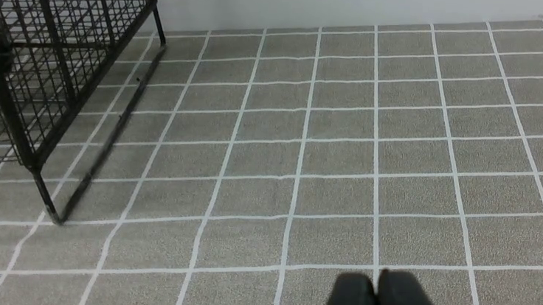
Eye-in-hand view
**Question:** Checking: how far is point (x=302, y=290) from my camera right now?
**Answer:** Roughly 34.4 cm.

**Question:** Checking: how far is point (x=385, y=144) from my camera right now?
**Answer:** Roughly 44.0 cm.

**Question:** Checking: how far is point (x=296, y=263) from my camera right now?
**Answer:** Roughly 36.0 cm.

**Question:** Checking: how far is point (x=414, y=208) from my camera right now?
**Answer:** Roughly 38.5 cm.

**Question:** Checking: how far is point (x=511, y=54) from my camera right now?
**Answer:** Roughly 52.3 cm.

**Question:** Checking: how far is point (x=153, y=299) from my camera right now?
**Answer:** Roughly 35.1 cm.

